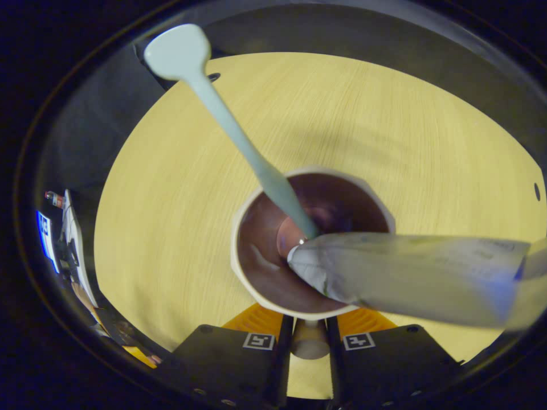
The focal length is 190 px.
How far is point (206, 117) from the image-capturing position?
0.817 ft

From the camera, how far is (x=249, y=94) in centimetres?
24.2

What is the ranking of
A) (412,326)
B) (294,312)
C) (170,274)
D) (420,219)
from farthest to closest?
(170,274), (420,219), (294,312), (412,326)

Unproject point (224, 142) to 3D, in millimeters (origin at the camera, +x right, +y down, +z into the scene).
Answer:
(-68, -93, 226)

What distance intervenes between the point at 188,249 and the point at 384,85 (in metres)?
0.42

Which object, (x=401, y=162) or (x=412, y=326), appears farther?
(x=401, y=162)

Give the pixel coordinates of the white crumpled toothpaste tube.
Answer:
[416,276]

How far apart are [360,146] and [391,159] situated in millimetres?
43

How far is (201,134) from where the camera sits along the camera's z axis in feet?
0.79

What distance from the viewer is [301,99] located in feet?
0.74

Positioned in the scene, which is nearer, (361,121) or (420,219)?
(420,219)

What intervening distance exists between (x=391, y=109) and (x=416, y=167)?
119 millimetres

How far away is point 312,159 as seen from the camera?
0.654 feet

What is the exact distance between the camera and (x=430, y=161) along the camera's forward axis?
174mm

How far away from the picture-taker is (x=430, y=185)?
0.17 meters

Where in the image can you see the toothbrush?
(228,122)

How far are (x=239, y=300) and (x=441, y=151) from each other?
361mm

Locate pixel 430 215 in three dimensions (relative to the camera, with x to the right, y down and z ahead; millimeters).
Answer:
(187, 13, 160)

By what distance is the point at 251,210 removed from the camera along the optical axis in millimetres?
96
